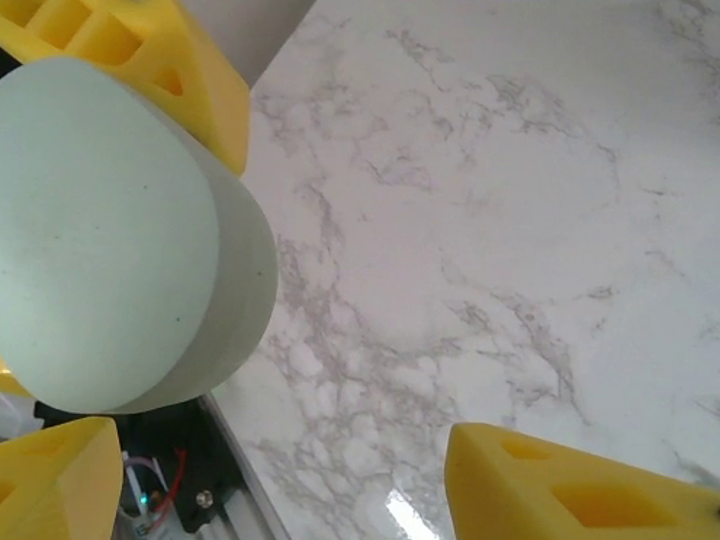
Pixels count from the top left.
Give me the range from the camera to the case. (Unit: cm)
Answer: Approximately 7.3 centimeters
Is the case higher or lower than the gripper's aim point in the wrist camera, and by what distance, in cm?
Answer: 3.9 centimeters up
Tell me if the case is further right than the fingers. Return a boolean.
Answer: False
